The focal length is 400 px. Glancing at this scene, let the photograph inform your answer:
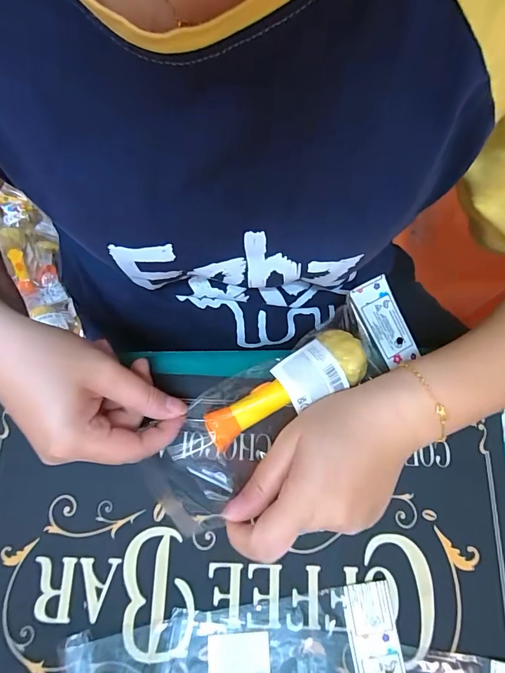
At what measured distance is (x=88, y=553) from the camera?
10.54 inches

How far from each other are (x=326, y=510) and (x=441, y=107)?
212 mm

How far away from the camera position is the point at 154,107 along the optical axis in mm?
196

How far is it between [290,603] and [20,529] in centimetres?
18.9

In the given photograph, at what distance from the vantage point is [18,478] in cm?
27.6

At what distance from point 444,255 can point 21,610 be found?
616mm

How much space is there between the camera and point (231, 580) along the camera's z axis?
0.267m

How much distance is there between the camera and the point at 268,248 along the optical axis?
25.3 centimetres

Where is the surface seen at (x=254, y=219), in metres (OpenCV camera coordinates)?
(0.001, -0.071, 0.241)

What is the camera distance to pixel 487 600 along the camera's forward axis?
0.886 ft

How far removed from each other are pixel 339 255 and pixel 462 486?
192 mm

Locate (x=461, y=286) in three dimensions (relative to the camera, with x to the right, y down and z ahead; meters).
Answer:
(0.296, -0.070, 0.560)

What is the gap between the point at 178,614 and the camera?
0.852 feet

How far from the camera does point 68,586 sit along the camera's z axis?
0.262 m

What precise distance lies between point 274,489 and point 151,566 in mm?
107

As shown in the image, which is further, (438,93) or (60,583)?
(60,583)

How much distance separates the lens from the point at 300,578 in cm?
26.9

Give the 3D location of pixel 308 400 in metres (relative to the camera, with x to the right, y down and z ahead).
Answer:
(0.037, 0.043, 0.264)

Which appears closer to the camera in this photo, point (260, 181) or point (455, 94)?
point (455, 94)

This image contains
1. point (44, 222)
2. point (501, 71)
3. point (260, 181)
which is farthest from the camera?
point (44, 222)

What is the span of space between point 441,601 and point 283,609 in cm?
10.8

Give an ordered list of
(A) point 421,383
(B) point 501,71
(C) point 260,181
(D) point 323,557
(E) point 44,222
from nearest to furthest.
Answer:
(B) point 501,71, (C) point 260,181, (A) point 421,383, (D) point 323,557, (E) point 44,222

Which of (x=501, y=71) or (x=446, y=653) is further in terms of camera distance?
(x=446, y=653)
